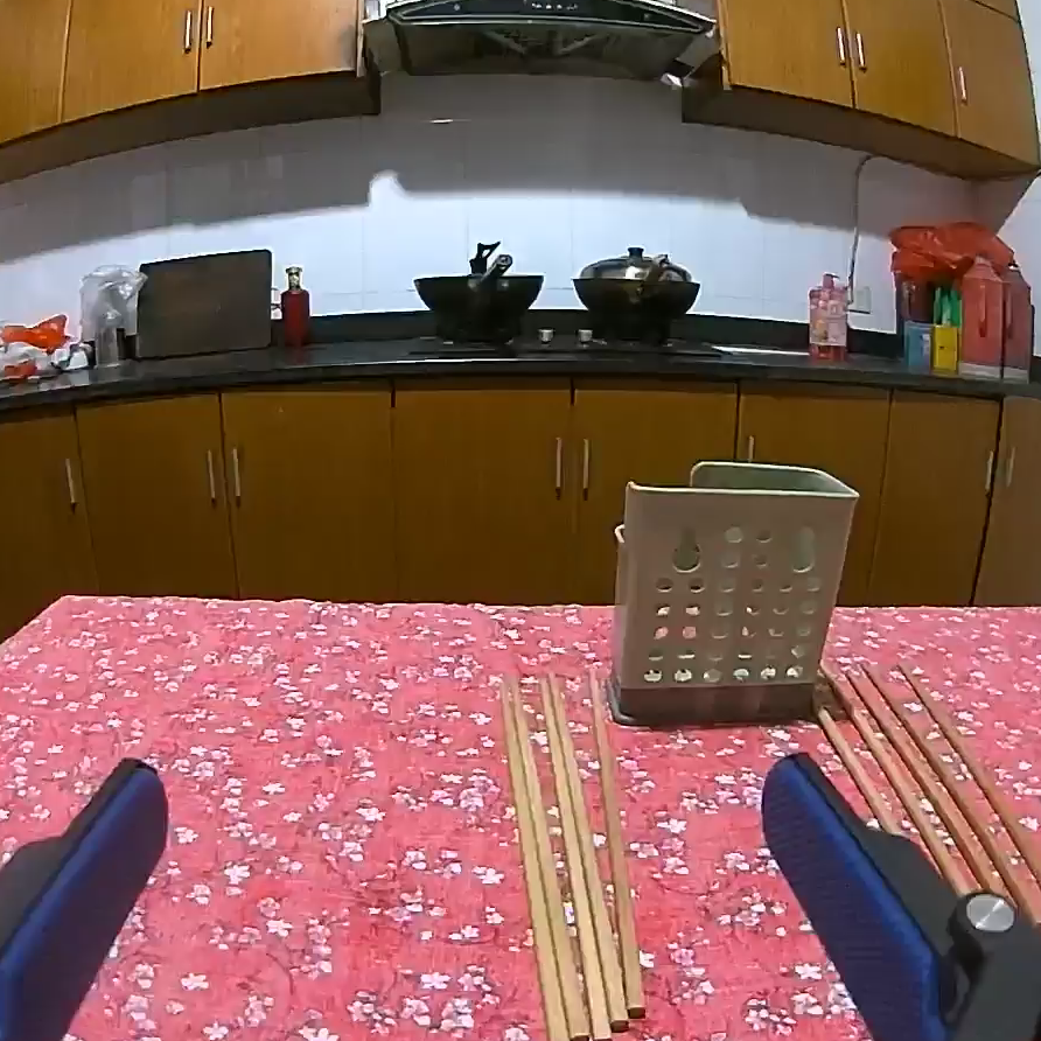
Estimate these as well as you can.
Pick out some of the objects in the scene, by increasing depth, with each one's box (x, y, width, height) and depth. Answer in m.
- wooden chopstick: [850, 664, 191, 261], 0.258 m
- plastic utensil holder: [612, 462, 246, 264], 0.381 m
- black cooking pot: [414, 243, 129, 101], 1.598 m
- pink bottle: [958, 257, 47, 121], 1.601 m
- red bottle: [1001, 264, 33, 114], 1.604 m
- black cooking pot: [574, 247, 126, 98], 1.616 m
- red plastic bag: [890, 222, 125, 62], 1.740 m
- red bottle: [280, 266, 29, 82], 1.882 m

